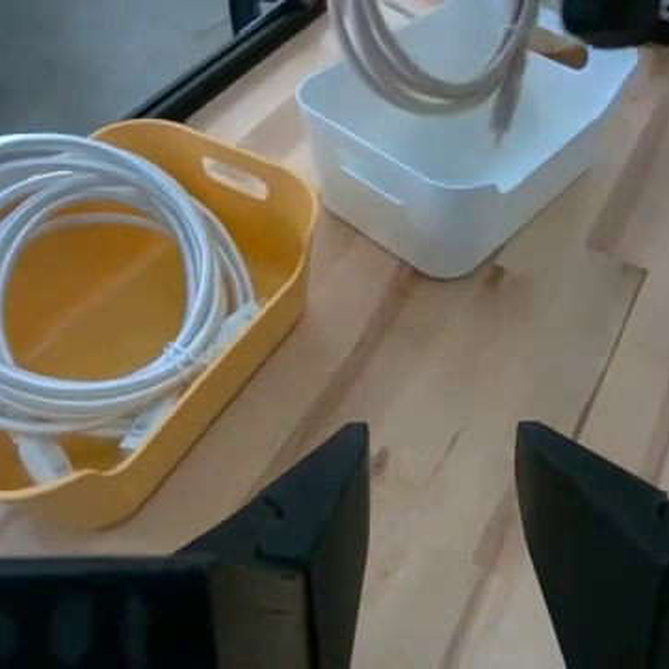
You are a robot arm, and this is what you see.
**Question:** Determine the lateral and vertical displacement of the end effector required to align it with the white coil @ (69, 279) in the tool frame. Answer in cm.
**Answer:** left by 19 cm, down by 3 cm

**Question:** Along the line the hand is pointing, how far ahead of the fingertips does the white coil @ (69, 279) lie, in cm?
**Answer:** about 24 cm

